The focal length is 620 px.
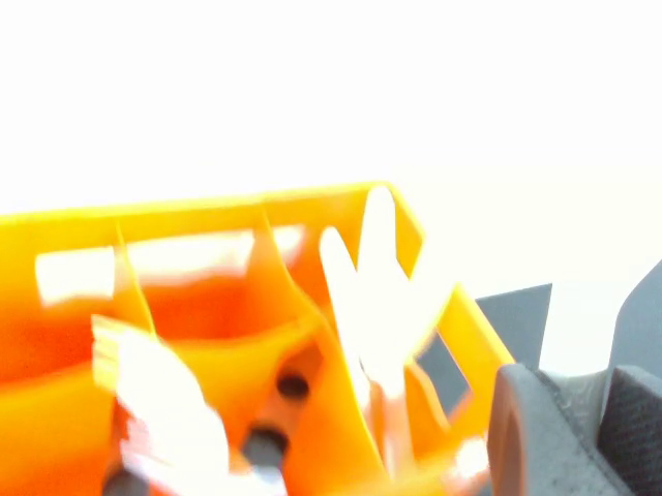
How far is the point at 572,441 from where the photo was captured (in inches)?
3.31

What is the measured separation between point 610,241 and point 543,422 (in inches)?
18.23

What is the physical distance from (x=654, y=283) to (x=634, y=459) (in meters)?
0.548

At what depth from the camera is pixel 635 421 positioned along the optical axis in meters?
0.099

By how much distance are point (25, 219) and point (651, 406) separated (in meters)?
0.225

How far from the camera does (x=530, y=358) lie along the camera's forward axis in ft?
1.574

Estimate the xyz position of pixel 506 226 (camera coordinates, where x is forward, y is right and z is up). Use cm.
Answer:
(42.7, 12.2, 2.0)

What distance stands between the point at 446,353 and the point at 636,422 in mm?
372

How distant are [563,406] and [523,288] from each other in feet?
1.438

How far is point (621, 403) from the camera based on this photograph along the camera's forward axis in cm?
10.3

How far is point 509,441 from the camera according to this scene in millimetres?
96

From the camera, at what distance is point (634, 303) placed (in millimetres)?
558

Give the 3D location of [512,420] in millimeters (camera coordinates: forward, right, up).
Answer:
(94, 28, -25)

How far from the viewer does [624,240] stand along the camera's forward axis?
0.514m

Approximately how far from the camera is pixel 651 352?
0.518 meters

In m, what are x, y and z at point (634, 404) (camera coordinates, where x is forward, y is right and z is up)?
(0.099, 0.049, -0.023)

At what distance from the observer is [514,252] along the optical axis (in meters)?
0.458

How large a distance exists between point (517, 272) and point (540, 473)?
424mm
